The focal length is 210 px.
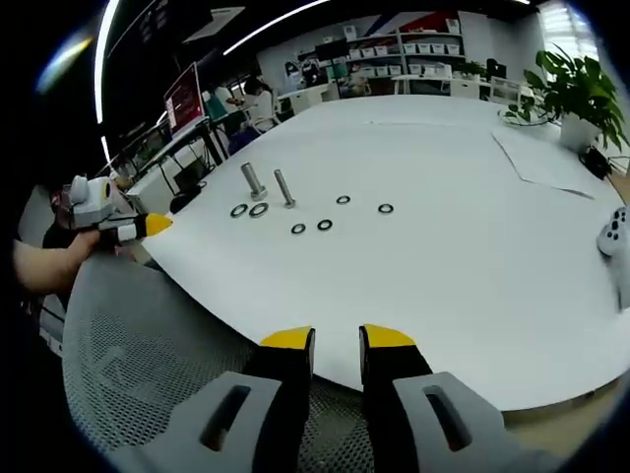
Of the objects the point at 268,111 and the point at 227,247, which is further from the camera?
the point at 268,111

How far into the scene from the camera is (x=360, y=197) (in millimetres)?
284

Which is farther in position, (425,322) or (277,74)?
(277,74)

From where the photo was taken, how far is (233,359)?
0.16 m

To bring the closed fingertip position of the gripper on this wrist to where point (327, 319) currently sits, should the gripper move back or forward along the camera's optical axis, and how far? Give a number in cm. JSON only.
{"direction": "forward", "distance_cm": 4.2}

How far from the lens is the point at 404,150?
363 millimetres

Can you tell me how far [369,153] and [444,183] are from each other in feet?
0.57

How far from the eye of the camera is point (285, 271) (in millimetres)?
221

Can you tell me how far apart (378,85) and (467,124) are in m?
5.03

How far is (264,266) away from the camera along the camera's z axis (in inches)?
9.23

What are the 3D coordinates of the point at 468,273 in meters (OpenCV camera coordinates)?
(0.133, 0.035, 0.160)

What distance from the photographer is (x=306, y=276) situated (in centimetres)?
21.0

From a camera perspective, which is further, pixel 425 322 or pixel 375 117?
pixel 375 117

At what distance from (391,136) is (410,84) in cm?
443.4

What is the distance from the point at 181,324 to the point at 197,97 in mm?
764

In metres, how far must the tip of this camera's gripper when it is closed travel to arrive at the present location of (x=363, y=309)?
0.05

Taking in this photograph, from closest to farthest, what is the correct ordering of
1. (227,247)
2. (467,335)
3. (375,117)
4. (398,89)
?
1. (467,335)
2. (227,247)
3. (375,117)
4. (398,89)

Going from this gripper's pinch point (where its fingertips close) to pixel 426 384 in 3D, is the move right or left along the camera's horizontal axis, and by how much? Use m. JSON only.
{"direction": "right", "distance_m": 0.025}

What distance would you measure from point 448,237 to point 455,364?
5.16 inches

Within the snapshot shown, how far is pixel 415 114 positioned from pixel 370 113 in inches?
6.50

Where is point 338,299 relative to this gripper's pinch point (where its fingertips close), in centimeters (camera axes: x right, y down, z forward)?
(-0.1, 0.2, 5.5)

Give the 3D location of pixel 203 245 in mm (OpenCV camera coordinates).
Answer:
(-208, 17, 305)

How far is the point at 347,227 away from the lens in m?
0.25

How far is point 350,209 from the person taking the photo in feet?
0.89

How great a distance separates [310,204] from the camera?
0.988ft

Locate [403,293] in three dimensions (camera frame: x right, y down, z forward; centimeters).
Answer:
(6.7, 5.0, 16.9)

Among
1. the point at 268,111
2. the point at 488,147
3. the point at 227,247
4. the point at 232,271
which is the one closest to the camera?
the point at 232,271
